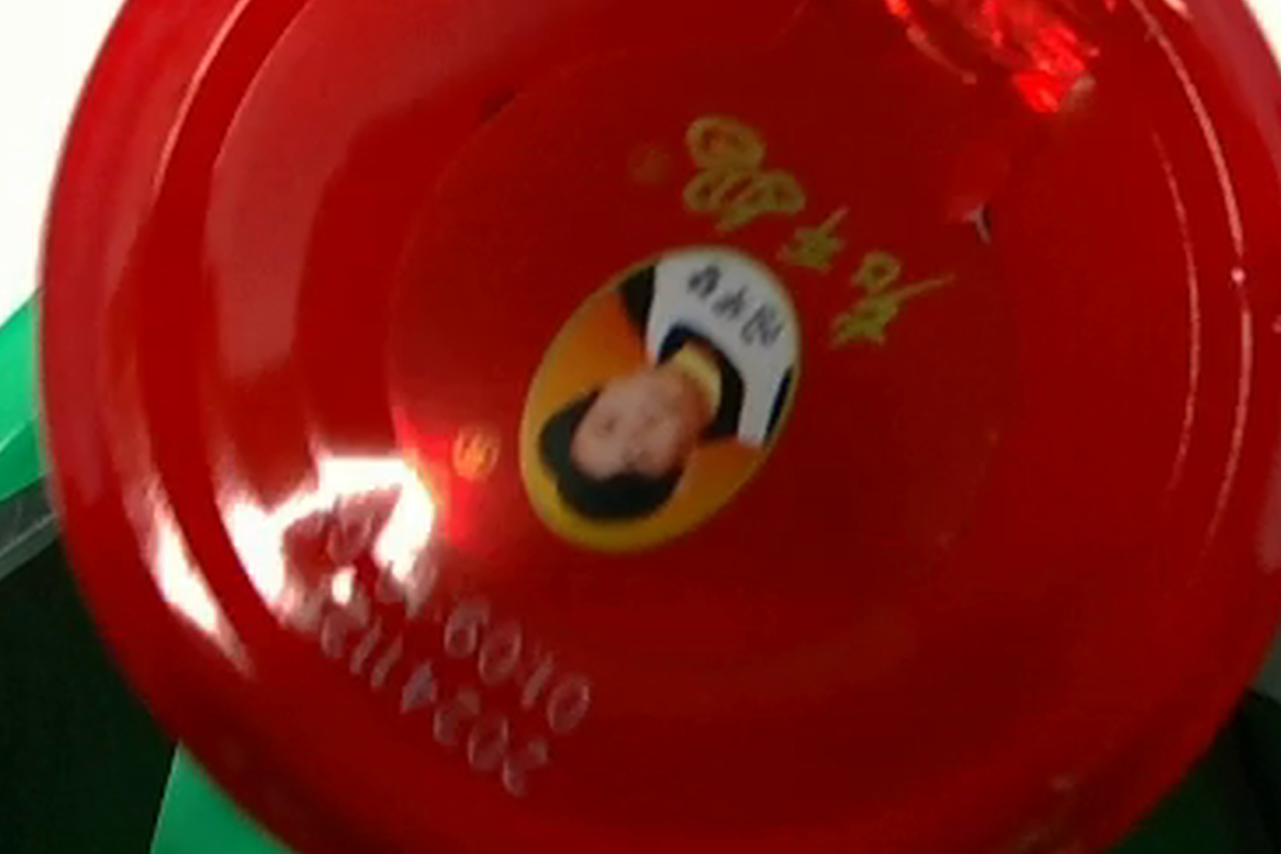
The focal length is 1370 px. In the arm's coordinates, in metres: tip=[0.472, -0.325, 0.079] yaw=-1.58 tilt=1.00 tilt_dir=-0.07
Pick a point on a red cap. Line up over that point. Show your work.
Red cap: at (691, 264)
Going straight down, the gripper lands at: (563, 443)
Offset right in the picture ≈ 0.002 m
Offset up in the picture ≈ 0.010 m
Picture right, in the arm's axes = (cos(yaw), sin(yaw)) = (cos(-1.58), sin(-1.58)) = (-0.009, -1.000)
Picture up, in the arm's axes = (-sin(yaw), cos(yaw)) = (1.000, -0.009)
Move = offset right × picture right + offset up × picture up = 0.002 × (-0.009, -1.000) + 0.010 × (1.000, -0.009) = (0.010, -0.002) m
New position = tip + move = (0.472, -0.325) + (0.010, -0.002) = (0.482, -0.327) m
Length of the move = √(0.010² + (-0.002)²) = 0.010 m
Already lined up (within 0.02 m)? 0.010 < 0.02, so yes
